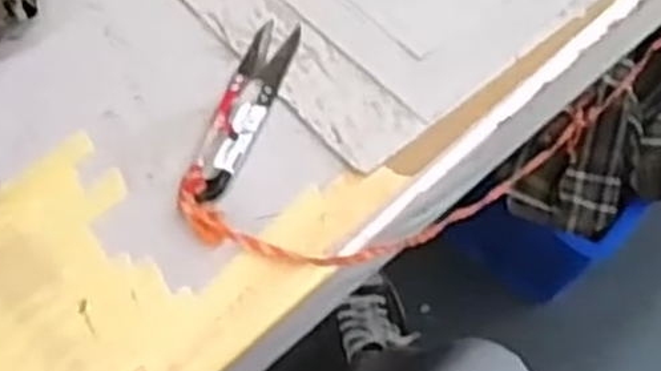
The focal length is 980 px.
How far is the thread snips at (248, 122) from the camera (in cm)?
46.9
